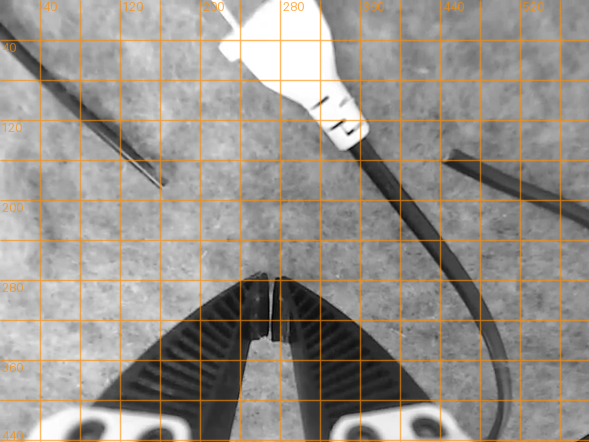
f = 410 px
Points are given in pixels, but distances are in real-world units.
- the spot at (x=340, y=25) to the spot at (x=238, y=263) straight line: 70 millimeters
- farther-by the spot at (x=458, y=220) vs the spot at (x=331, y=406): 36 millimeters
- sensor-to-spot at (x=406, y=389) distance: 84 millimeters
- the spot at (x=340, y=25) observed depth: 99 millimeters
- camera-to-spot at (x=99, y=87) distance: 105 millimeters
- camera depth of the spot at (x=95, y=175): 113 millimeters
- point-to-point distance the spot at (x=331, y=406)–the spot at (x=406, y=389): 16 millimeters
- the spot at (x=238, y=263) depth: 123 millimeters
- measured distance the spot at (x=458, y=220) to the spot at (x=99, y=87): 102 millimeters
